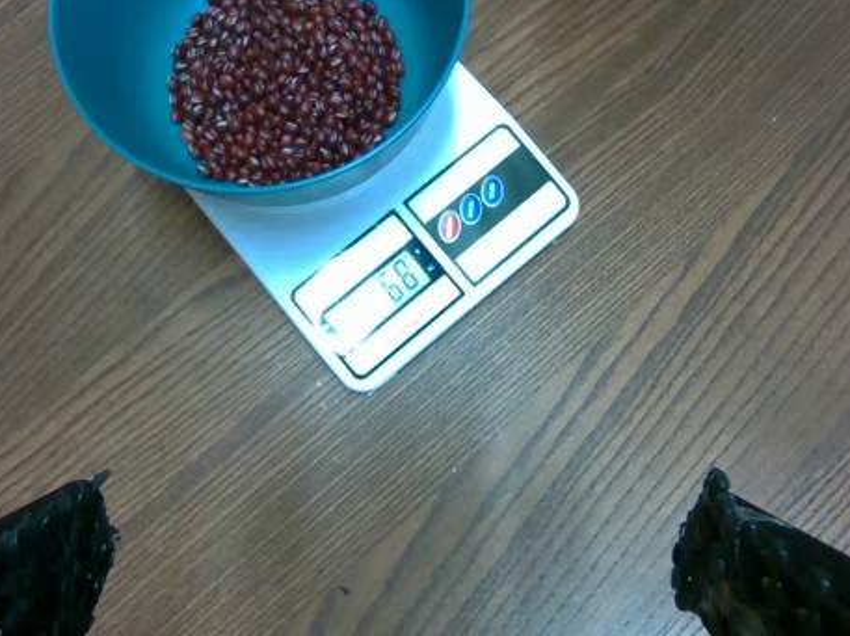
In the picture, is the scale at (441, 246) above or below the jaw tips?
above
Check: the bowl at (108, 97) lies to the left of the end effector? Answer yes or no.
yes
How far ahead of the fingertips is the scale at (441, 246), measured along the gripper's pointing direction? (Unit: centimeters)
around 21.3cm
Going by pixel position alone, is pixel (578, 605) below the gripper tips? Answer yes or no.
yes
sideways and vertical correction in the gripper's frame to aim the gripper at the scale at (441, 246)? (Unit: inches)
0.7in right; 1.4in down
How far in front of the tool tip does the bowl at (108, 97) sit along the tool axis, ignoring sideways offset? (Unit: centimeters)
around 19.4cm
